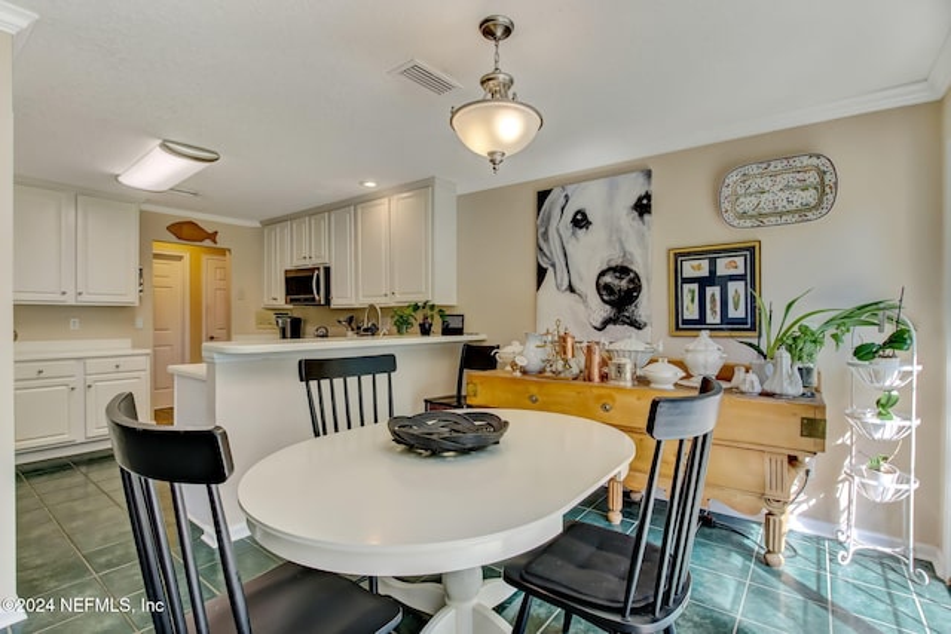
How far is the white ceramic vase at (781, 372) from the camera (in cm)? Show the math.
Opposite edges: (782, 347), (781, 396)
Physical size ≈ 22.9 cm
Size in the image = √((782 - 781)² + (396 - 347)²) = 49 px
Focal length ≈ 470 px
Distance from the camera = focal length × physical size / size in the image = 470 × 22.9 / 49 = 219.7 cm
